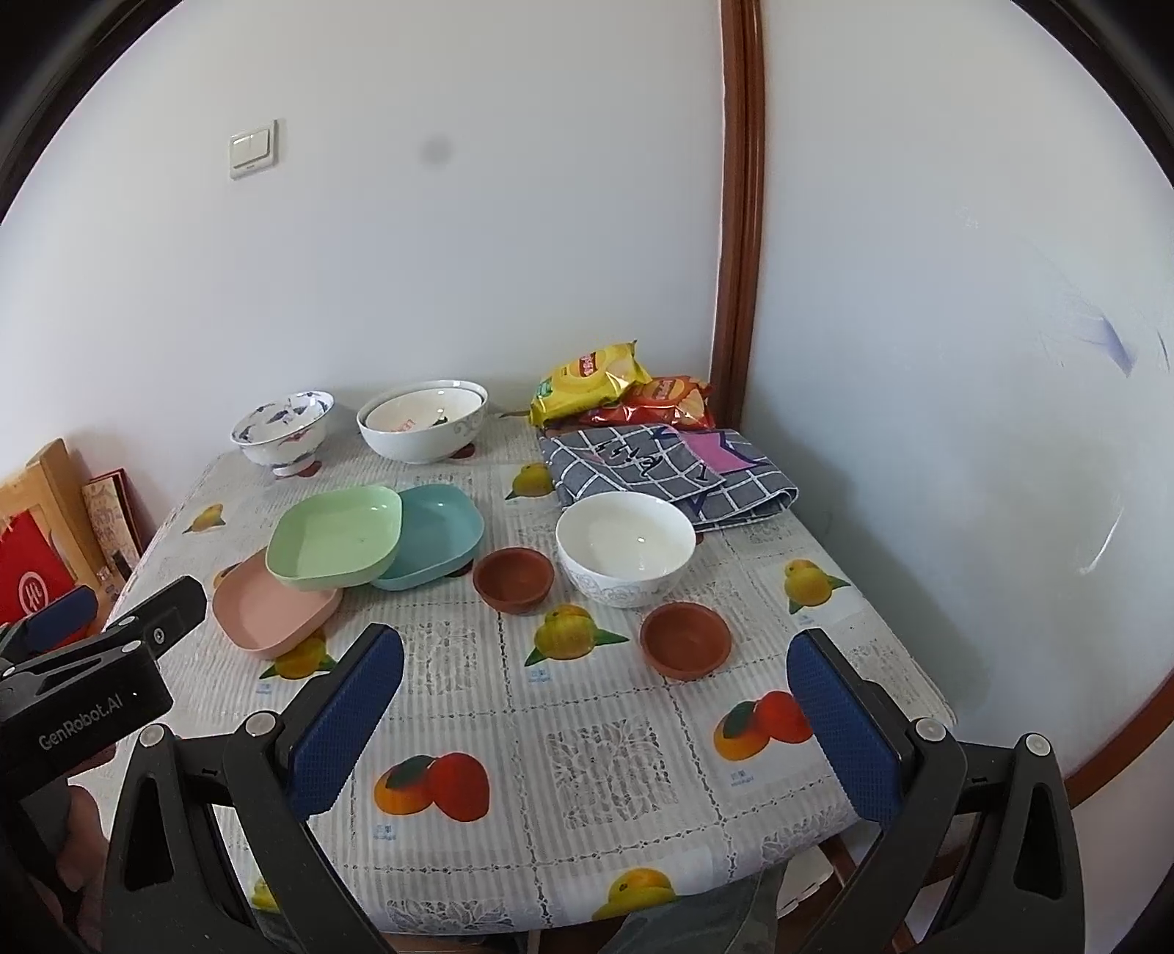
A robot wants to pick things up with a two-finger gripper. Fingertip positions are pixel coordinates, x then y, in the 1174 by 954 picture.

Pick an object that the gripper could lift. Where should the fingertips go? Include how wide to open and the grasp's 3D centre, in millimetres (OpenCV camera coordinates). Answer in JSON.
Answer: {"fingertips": [[467, 583], [544, 625]], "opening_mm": 89, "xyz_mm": [-81, 90, 385]}

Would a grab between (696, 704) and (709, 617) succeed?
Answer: Yes

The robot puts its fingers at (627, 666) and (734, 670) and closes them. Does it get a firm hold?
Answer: Yes

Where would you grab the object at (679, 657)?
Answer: [[631, 642], [731, 665]]

